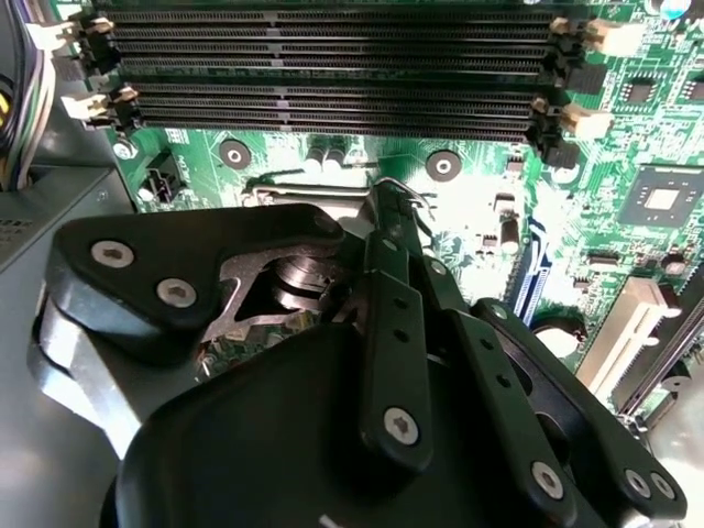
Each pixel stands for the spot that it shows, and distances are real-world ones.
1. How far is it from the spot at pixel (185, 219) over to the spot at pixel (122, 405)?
4.1 centimeters
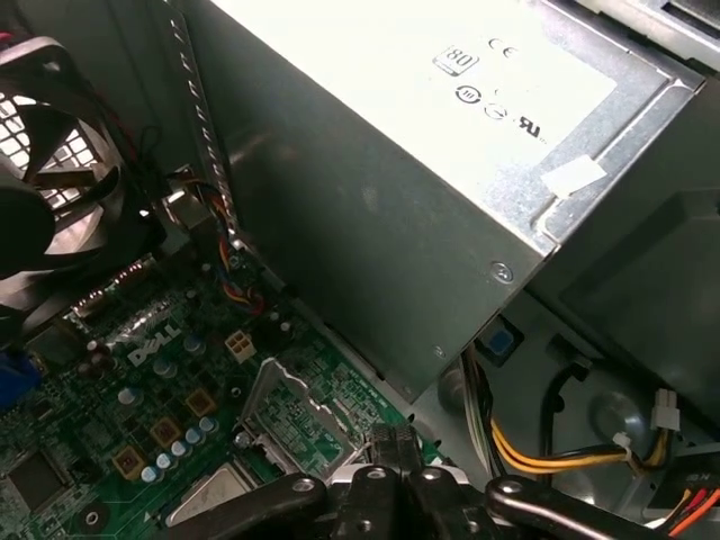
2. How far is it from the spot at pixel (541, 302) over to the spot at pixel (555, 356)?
3.3 centimeters
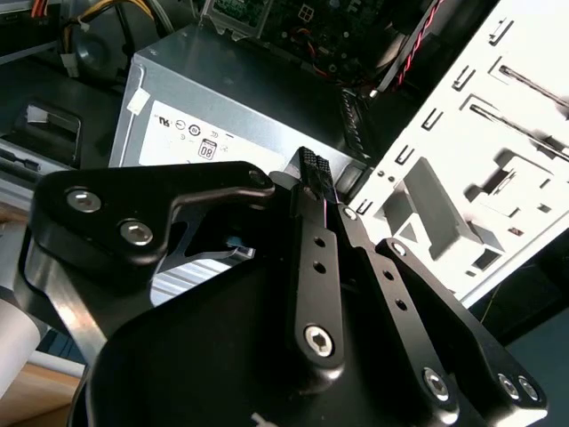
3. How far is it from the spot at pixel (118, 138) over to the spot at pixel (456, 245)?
23.7 centimeters
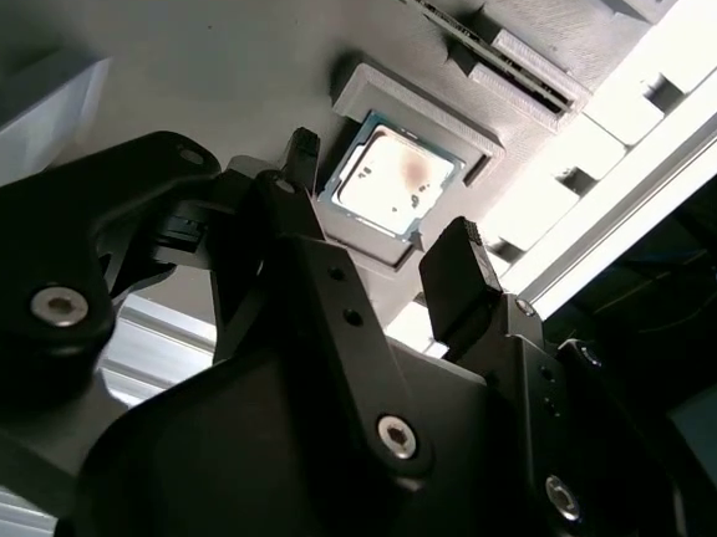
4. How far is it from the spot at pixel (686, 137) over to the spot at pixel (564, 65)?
6.3 centimeters
